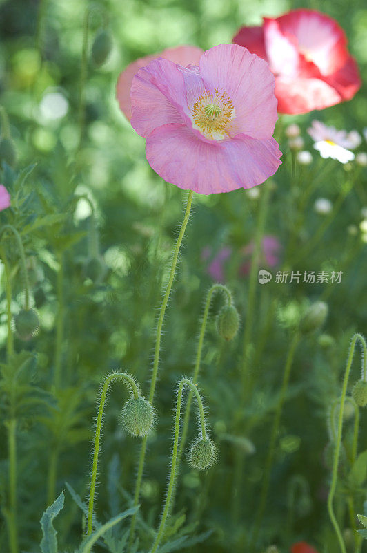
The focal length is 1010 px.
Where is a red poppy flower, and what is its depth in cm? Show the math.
Location: (305, 59)
Opposite edges: (263, 24), (350, 97)
Size in the image = sqrt((350 - 263)^2 + (97 - 24)^2) = 114 px
True size ≈ 6.3 cm
Depth = focal length * true size / size in the image = 1010 * 6.3 / 114 = 55.8 cm
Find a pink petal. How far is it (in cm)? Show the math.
Location: (210, 160)
Opposite edges: (147, 153), (278, 166)
Size in the image = sqrt((278 - 147)^2 + (166 - 153)^2) = 132 px
True size ≈ 5.6 cm
Depth = focal length * true size / size in the image = 1010 * 5.6 / 132 = 42.8 cm
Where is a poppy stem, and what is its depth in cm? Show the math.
Location: (156, 356)
Opposite edges: (128, 547), (189, 190)
Size in the image = sqrt((189 - 128)^2 + (547 - 190)^2) = 362 px
True size ≈ 16.8 cm
Depth = focal length * true size / size in the image = 1010 * 16.8 / 362 = 46.9 cm
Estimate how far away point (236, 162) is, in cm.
43.5
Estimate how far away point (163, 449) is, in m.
0.647
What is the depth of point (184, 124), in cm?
44.3
